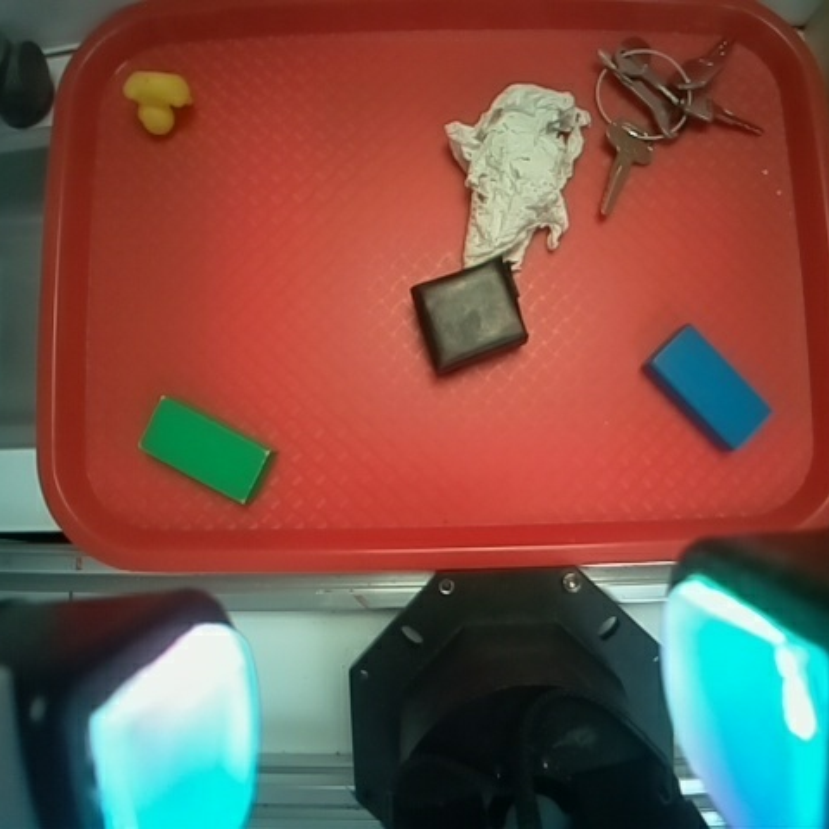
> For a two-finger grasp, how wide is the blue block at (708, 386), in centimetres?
about 3.3 centimetres
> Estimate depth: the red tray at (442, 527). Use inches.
about 10.8 inches
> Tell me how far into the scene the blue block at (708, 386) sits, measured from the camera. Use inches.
about 10.7 inches
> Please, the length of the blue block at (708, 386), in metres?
about 0.062 metres
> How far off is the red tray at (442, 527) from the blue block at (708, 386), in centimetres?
about 14.5 centimetres
